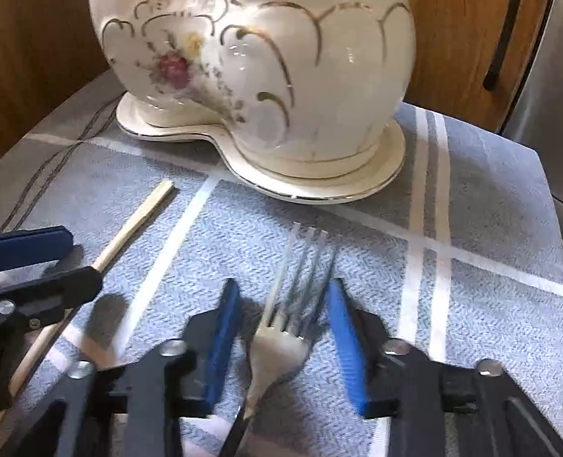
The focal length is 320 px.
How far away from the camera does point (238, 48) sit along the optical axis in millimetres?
91

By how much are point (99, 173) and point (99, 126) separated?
5.9cm

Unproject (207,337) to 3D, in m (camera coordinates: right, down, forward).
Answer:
(-0.021, 0.031, 0.084)

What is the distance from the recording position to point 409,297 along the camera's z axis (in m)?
0.129

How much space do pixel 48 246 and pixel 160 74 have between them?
10.4cm

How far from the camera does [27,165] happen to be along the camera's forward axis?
0.607ft

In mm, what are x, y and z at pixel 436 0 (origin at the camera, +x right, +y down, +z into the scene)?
(148, -215, 215)

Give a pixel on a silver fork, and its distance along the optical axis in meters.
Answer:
(286,328), 0.122 meters

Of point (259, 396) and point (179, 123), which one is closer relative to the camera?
point (259, 396)

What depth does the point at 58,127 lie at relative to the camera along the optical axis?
0.213 m

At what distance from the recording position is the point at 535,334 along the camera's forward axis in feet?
0.363

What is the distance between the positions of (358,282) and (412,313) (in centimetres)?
2.8

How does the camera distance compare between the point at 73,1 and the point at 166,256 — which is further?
the point at 73,1

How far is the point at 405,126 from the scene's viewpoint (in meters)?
0.194

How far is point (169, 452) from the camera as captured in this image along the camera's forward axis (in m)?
0.045

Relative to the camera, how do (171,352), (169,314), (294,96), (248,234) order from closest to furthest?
1. (171,352)
2. (294,96)
3. (169,314)
4. (248,234)

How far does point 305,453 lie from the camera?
92mm

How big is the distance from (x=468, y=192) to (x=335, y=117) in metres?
0.110
